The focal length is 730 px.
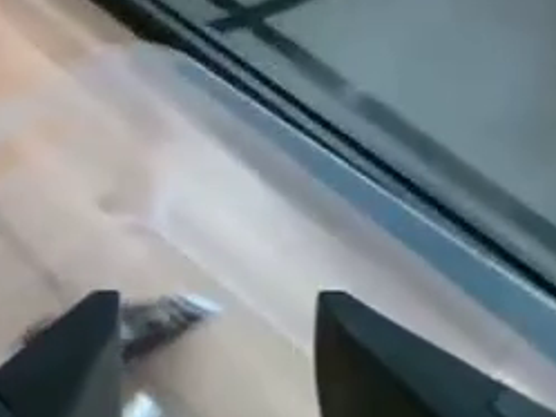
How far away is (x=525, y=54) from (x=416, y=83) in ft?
1.291

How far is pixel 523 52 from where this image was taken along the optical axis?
2.125 meters

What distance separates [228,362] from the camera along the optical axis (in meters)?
0.272

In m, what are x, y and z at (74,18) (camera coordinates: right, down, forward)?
(-0.115, -0.107, 0.399)

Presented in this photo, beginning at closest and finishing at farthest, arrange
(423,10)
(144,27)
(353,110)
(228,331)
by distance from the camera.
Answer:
1. (228,331)
2. (144,27)
3. (353,110)
4. (423,10)

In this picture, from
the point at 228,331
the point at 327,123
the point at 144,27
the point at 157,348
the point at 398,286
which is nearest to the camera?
the point at 157,348

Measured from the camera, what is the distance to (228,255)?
12.08 inches

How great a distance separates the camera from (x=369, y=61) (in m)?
1.956

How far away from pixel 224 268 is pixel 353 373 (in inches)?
8.43

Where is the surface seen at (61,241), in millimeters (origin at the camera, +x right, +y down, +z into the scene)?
(-90, 14, 291)

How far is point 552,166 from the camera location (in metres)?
1.800

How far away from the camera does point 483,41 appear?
83.63 inches

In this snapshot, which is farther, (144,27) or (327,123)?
(144,27)

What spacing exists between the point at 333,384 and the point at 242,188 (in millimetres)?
243

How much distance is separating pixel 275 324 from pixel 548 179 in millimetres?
1602

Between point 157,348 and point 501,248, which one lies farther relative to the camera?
point 501,248

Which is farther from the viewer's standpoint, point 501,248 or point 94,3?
point 94,3

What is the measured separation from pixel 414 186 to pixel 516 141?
1596mm

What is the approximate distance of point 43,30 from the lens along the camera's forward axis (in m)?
0.387

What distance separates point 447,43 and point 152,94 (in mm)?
1833

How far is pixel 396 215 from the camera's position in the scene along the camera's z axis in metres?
0.332

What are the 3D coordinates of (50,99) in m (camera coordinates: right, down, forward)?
(-0.113, -0.054, 0.349)

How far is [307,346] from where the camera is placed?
0.285 m
